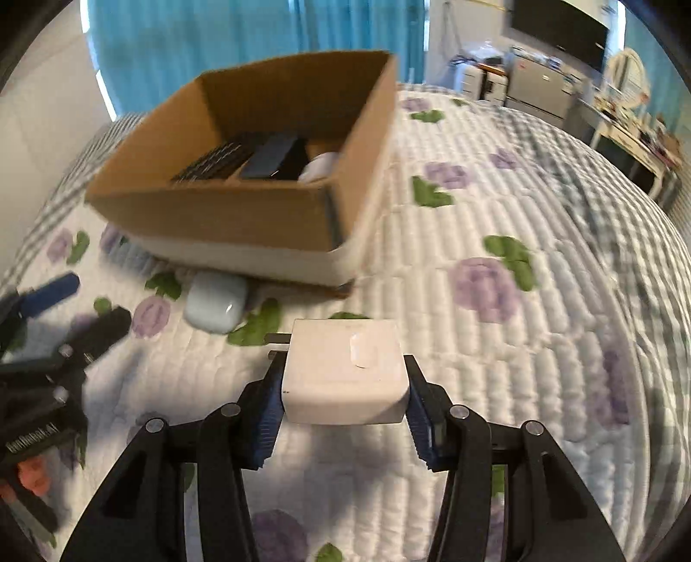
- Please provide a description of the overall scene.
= A black gripper holds a small white block above a quilted bedspread decorated with purple flowers and green leaves. An open cardboard box containing several items rests on the bed, with a pale rounded object beside it. Blue curtains, a wall-mounted screen and a dressing table with a mirror are visible in the background.
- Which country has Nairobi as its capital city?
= Nairobi is the capital city of Kenya.
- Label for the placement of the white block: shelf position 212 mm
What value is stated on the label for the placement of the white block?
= 212 mm.
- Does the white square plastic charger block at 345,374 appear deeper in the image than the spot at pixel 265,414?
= Yes.
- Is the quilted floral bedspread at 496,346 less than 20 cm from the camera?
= Yes.
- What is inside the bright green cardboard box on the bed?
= The box is brown, not green; it holds some dark items and a white one.
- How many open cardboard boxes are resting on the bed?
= One.
